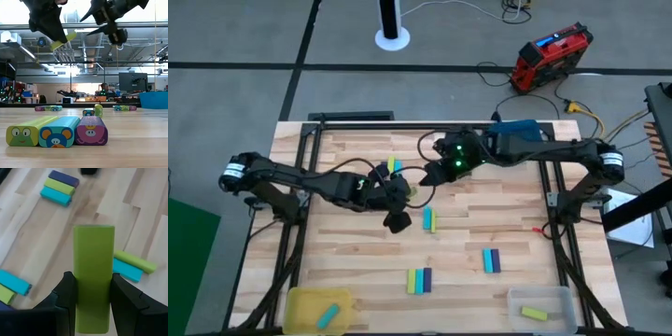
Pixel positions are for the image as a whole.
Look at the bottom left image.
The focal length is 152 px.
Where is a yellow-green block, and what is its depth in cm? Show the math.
Location: (93, 256)
Edges: (76, 279), (111, 279)
Apparent span = 111 - 76 = 35 px
Actual span ≈ 2.2 cm
Depth = focal length · actual span / apparent span = 152 · 2.2 / 35 = 9.6 cm
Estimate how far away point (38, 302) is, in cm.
28.8
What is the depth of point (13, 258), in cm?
32.5
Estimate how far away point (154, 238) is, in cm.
30.0
